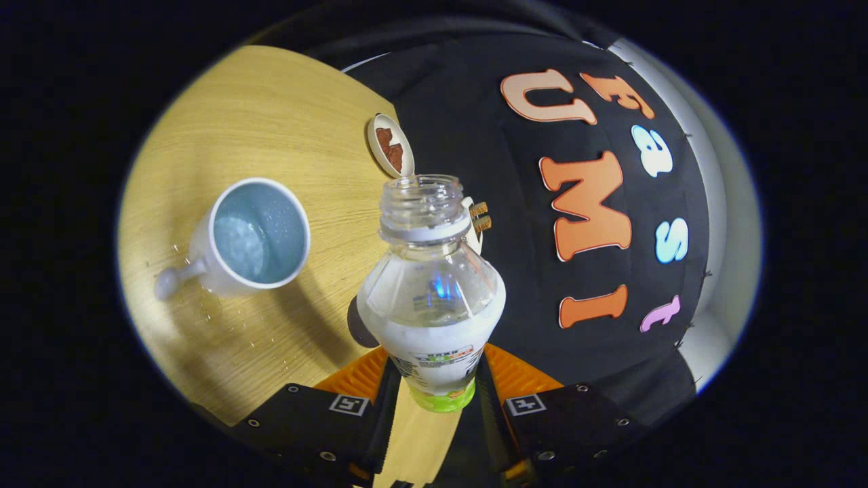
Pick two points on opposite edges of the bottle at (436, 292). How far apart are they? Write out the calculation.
Actual size: about 5.8 cm
Edges: (367, 276), (503, 309)
Size in the image = sqrt((503 - 367)^2 + (309 - 276)^2) = 140 px
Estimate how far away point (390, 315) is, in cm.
7.8
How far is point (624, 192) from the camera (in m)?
0.52
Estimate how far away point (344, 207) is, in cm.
35.1
